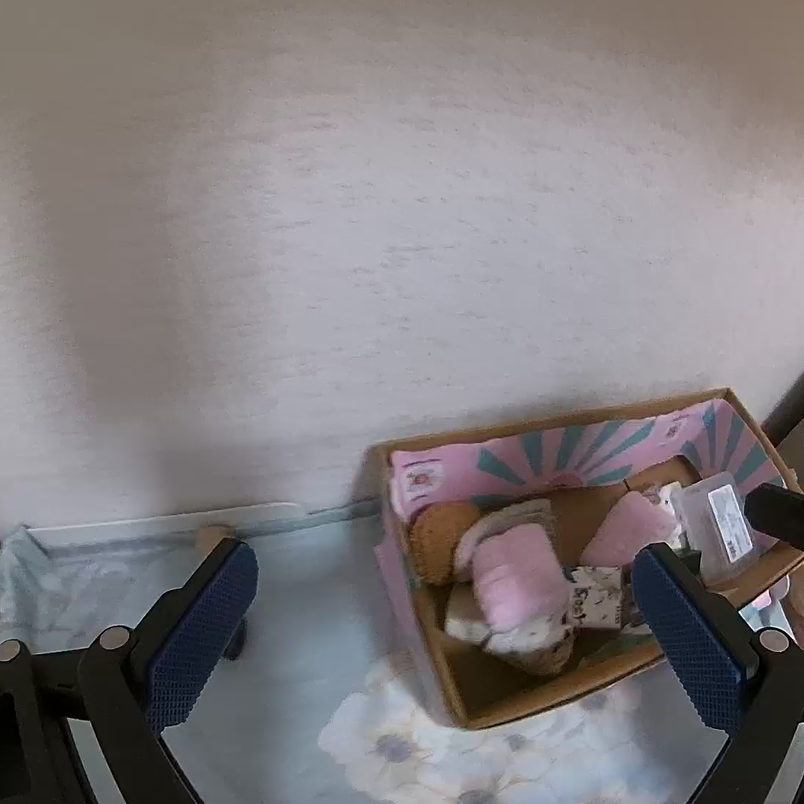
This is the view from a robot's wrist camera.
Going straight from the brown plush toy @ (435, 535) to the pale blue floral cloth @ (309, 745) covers 0.174 metres.
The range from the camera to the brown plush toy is 0.317 metres.
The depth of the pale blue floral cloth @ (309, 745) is 0.226 metres.
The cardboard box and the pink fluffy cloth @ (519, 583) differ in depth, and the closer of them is the pink fluffy cloth.
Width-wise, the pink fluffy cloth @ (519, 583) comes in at 0.059 metres.
